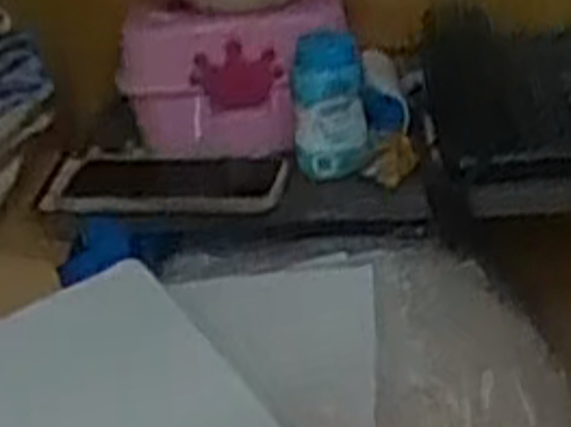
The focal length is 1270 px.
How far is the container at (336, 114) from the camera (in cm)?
92.0
